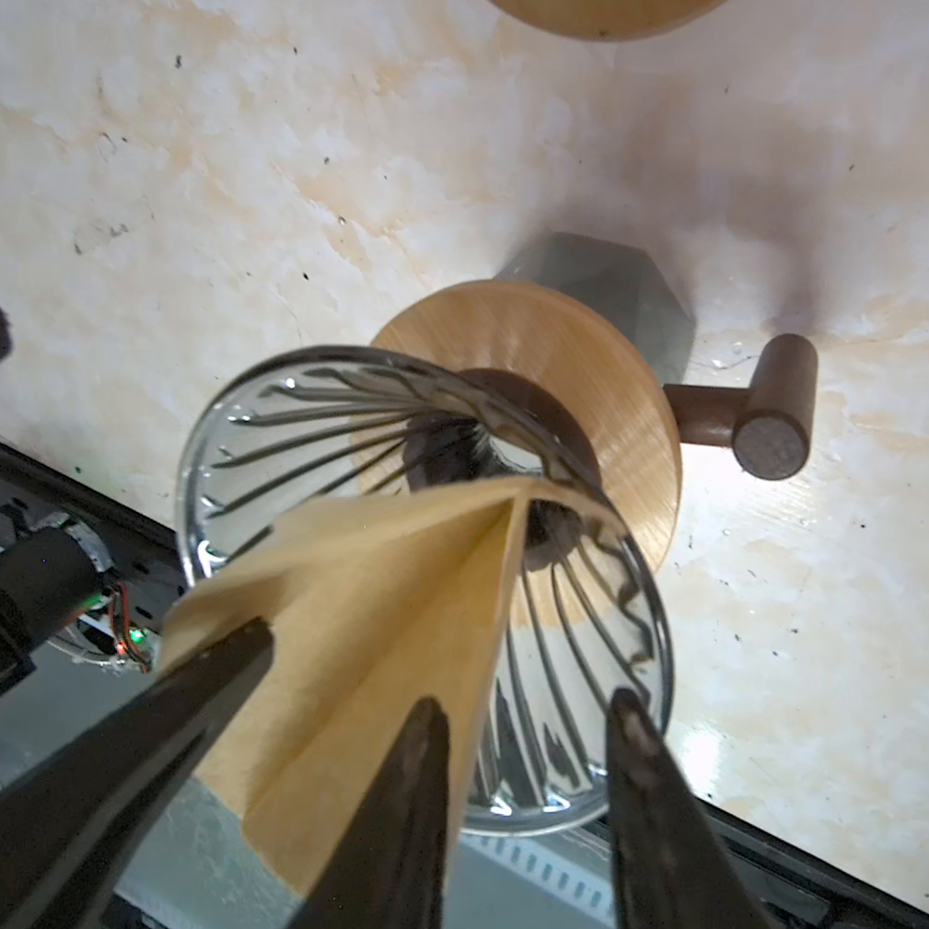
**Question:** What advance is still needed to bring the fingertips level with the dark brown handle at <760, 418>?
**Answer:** About 7.6 cm.

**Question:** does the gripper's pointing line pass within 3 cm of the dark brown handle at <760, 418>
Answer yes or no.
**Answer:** No.

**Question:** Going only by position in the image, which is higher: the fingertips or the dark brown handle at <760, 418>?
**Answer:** The dark brown handle at <760, 418>.

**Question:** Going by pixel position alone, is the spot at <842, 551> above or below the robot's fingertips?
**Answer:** Above.

